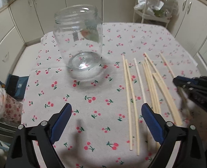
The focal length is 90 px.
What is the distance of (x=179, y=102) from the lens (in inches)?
5.87

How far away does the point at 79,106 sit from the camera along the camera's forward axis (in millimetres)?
153

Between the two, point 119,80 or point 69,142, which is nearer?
point 69,142

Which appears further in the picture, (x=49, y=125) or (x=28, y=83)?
(x=28, y=83)

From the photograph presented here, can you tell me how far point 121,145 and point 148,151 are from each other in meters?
0.05

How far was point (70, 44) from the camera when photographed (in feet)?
0.40

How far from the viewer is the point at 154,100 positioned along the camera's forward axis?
0.16 m

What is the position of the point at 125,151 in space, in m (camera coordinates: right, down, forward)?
(0.034, 0.105, 0.114)

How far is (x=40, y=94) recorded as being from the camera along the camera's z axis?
159 mm

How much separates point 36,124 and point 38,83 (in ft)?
0.29

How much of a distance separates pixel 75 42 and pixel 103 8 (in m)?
0.94

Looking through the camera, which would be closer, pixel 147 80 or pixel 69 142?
pixel 69 142

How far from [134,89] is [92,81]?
8.1 centimetres

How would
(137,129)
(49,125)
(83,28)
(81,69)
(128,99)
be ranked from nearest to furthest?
(49,125)
(83,28)
(137,129)
(128,99)
(81,69)

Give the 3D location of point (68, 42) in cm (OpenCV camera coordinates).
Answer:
(-5.1, -5.9, 12.0)

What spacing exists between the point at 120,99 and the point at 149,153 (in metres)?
0.11

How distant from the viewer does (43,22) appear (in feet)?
2.43

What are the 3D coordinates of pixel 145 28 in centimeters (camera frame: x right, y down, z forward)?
(15.7, -21.0, 28.4)

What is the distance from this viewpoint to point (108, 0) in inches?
25.76

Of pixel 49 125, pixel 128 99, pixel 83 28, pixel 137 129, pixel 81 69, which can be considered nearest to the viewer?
pixel 49 125

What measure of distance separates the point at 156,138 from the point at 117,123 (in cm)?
8.0

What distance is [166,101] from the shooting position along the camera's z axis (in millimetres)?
155

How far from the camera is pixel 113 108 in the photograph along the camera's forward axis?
152 mm
